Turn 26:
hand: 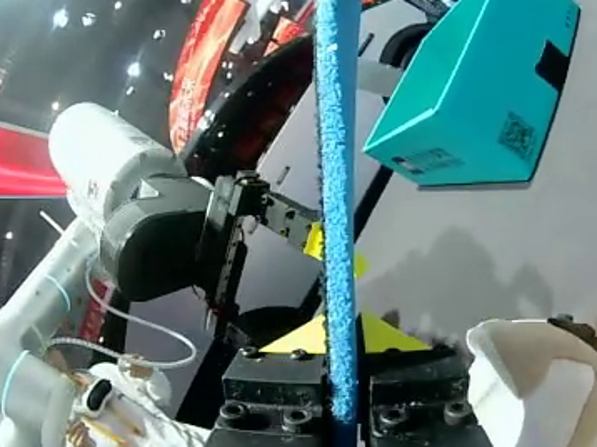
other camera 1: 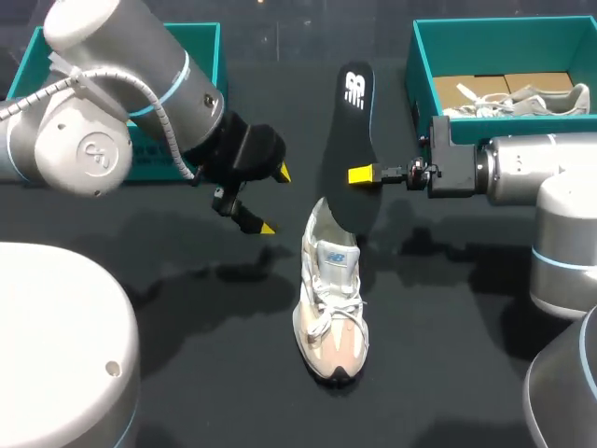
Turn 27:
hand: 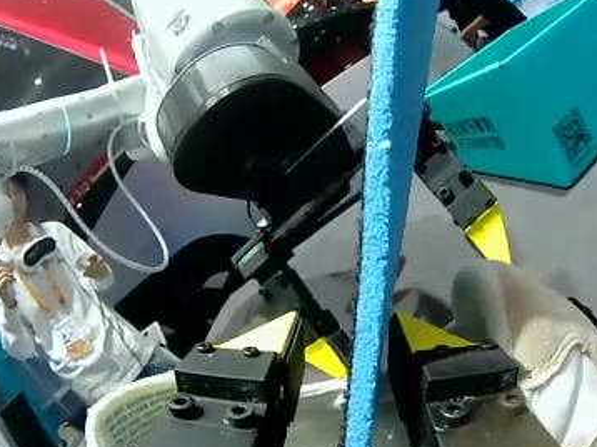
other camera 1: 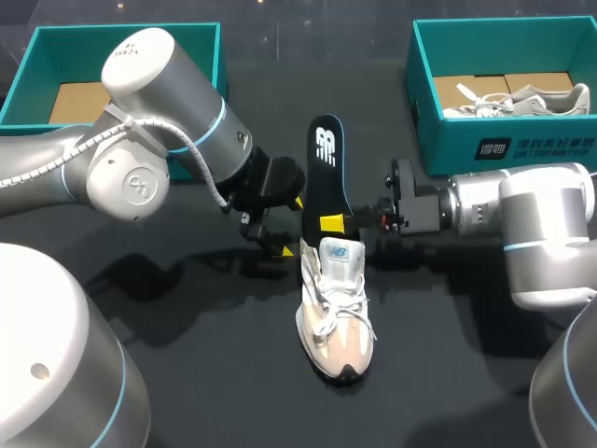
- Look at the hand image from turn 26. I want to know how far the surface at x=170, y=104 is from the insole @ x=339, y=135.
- Roughly 7.426 m.
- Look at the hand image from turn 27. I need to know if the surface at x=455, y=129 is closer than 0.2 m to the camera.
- Nope.
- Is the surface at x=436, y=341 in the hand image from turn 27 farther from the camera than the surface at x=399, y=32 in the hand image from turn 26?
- Nope.
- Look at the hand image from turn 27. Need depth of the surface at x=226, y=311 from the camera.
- Roughly 0.840 m.
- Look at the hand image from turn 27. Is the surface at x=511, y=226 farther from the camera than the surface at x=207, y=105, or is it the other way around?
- The surface at x=511, y=226.
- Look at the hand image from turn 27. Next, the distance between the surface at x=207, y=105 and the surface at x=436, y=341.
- Roughly 0.111 m.
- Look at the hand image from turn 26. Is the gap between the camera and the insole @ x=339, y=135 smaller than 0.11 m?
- Yep.
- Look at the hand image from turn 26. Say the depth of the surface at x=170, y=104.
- Roughly 6.602 m.
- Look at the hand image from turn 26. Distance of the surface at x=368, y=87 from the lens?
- Roughly 0.845 m.
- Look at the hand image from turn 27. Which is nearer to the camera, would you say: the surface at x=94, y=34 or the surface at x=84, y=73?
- The surface at x=94, y=34.
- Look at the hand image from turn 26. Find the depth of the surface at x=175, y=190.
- Roughly 0.259 m.
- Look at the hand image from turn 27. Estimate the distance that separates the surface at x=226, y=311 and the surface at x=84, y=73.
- Roughly 7.033 m.
